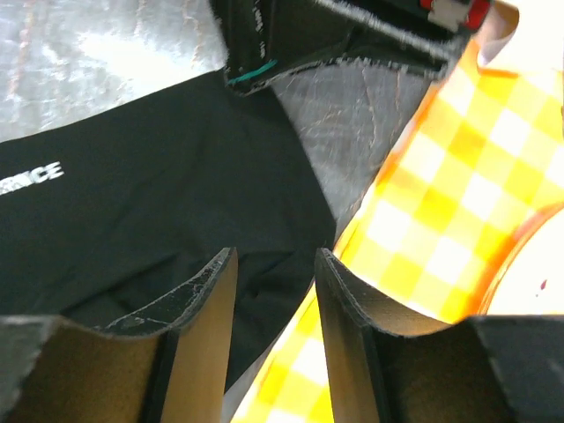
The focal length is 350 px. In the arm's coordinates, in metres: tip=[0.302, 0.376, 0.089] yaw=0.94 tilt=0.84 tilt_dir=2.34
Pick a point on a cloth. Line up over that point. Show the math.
Cloth: pixel (441, 203)
Spot straight below the gripper: (256, 241)
Gap right in the image ≈ 0.124 m
Gap up in the image ≈ 0.022 m
Image right, in the arm's axes = (cos(yaw), sin(yaw)) = (cos(0.94), sin(0.94)) = (0.590, 0.808)
Image up, in the arm's axes = (-sin(yaw), cos(yaw)) = (-0.808, 0.590)
Move = gap right × image right + gap up × image up = 0.124 × (0.590, 0.808) + 0.022 × (-0.808, 0.590) = (0.055, 0.113) m
New position = tip + move = (0.302, 0.376) + (0.055, 0.113) = (0.357, 0.489) m
Length of the move = √(0.055² + 0.113²) = 0.126 m
Lined up before moving (within 0.02 m)? 0.126 ≥ 0.02, so no
